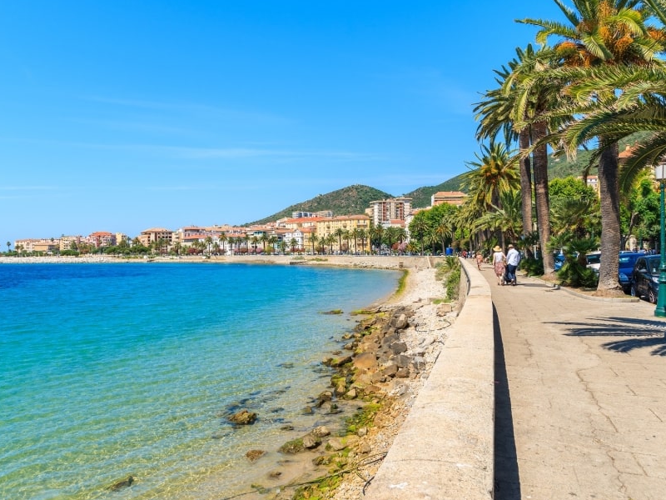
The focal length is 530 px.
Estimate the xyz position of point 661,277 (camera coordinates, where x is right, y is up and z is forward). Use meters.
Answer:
(7.32, -0.62, 11.83)

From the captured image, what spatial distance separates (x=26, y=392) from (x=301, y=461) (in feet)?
29.1

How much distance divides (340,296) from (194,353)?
2437 cm

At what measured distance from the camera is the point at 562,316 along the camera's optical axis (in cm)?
1281

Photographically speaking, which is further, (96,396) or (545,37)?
(545,37)

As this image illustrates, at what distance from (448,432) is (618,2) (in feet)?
57.5

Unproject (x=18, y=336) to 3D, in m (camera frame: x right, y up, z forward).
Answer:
(-14.08, -3.85, 24.15)

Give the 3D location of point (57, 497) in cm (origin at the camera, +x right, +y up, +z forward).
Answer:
(-376, -338, 741)

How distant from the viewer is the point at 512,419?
5.25 metres

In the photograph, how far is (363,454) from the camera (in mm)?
7337

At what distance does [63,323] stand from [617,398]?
94.0 feet

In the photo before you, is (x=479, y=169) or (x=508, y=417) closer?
(x=508, y=417)

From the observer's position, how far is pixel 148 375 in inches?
568

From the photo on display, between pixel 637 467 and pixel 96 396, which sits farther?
pixel 96 396

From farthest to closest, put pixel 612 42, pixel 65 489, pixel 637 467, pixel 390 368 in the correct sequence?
pixel 612 42, pixel 390 368, pixel 65 489, pixel 637 467

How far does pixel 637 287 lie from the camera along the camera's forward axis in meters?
17.5

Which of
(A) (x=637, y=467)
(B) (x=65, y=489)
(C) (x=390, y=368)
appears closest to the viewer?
(A) (x=637, y=467)

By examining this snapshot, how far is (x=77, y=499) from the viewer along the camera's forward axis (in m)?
7.34

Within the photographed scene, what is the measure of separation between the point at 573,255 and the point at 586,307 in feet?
22.7

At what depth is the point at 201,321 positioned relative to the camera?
26.9m

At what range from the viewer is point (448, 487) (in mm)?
2809

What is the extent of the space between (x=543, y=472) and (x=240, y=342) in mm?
16164

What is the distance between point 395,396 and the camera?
34.0 feet
